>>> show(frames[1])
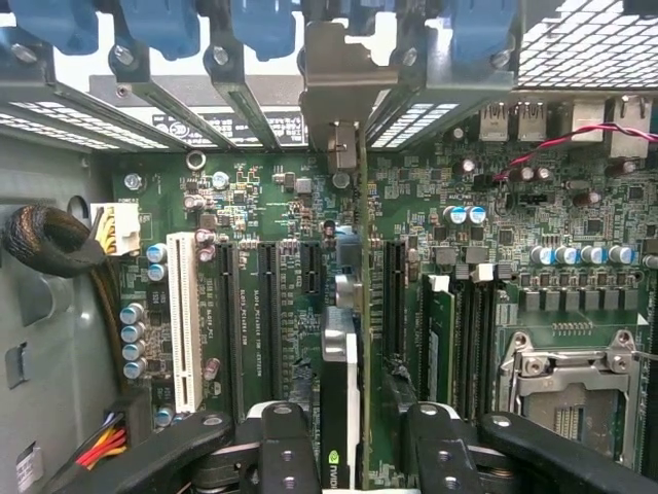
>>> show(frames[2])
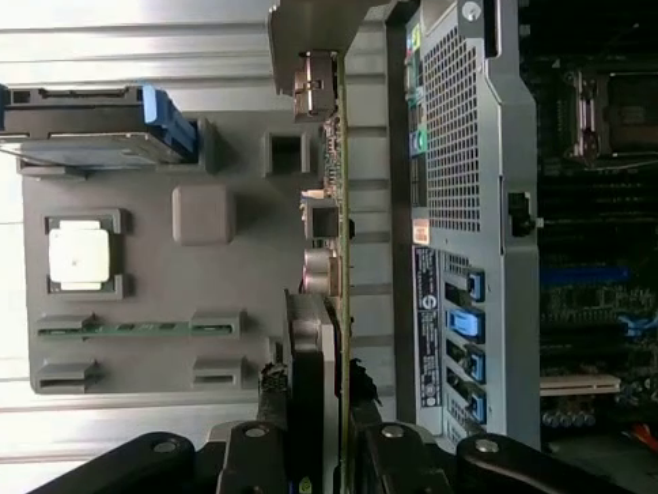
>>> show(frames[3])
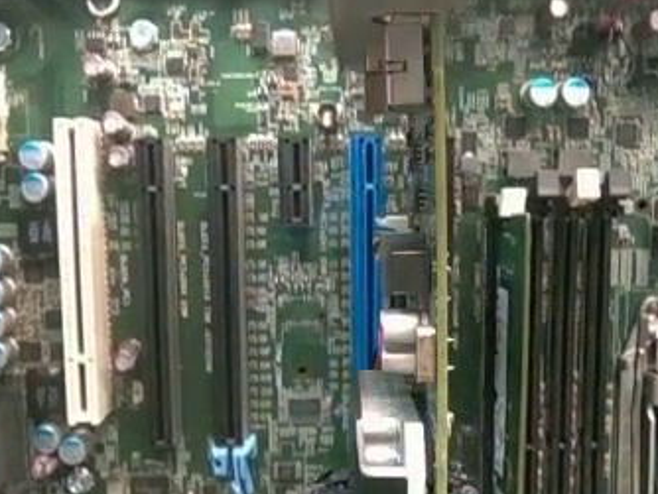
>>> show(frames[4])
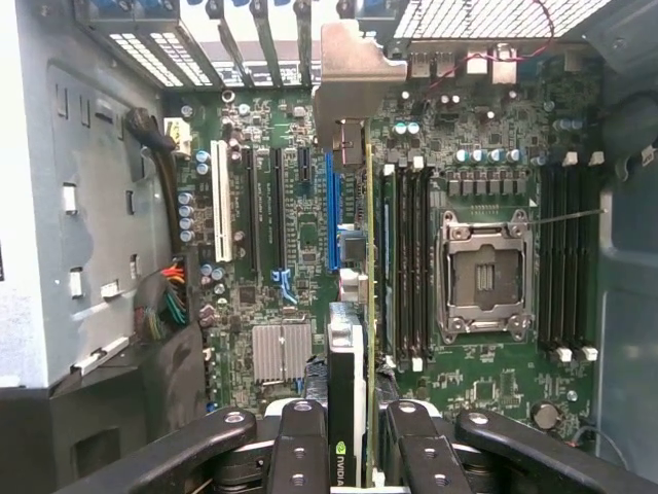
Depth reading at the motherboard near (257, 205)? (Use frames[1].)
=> 0.198 metres.
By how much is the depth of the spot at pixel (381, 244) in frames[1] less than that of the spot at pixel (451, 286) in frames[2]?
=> 0.193 metres.
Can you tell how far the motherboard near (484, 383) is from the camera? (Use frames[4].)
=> 0.321 metres.
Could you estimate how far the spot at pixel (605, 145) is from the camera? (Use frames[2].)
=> 0.400 metres.
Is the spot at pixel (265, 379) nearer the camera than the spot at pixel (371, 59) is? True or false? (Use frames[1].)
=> False.
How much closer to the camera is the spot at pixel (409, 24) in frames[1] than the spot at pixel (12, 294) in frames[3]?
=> 0.143 metres.
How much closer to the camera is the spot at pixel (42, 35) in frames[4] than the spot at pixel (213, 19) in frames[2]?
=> 0.223 metres.
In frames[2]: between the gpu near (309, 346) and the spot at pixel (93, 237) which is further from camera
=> The spot at pixel (93, 237).
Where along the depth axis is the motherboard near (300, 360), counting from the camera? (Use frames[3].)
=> 0.234 metres.
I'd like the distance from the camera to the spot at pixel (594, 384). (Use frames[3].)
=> 0.231 metres.
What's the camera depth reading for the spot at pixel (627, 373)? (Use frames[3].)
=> 0.231 metres.
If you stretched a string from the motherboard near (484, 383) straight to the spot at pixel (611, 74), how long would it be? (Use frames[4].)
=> 0.250 metres.
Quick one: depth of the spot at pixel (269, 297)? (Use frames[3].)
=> 0.232 metres.
